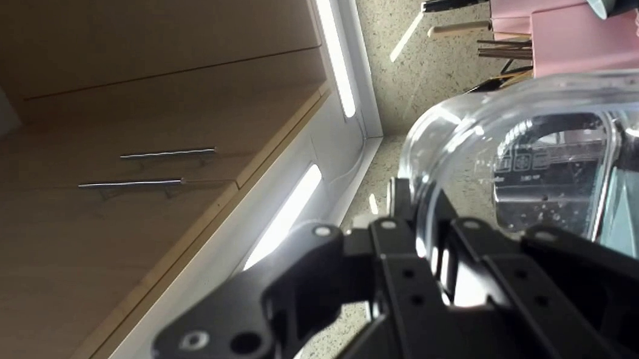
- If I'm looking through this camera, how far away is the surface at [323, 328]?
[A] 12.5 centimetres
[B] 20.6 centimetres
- A
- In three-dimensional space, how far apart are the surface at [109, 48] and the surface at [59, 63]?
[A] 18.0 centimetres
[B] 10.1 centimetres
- A
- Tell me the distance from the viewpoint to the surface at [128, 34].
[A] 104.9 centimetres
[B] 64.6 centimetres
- A
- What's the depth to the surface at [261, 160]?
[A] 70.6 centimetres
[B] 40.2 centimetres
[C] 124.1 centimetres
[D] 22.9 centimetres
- A
